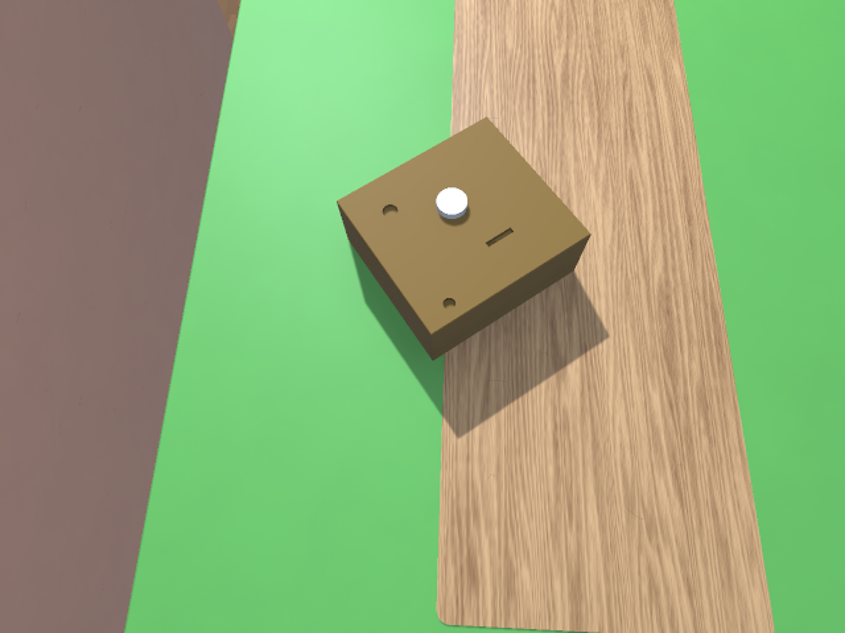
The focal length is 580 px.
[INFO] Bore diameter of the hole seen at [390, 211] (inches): 0.4in
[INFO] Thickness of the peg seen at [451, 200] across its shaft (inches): 0.9in
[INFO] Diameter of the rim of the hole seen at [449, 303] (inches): 0.3in
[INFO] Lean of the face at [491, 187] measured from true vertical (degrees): 90 deg
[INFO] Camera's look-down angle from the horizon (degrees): 68 deg
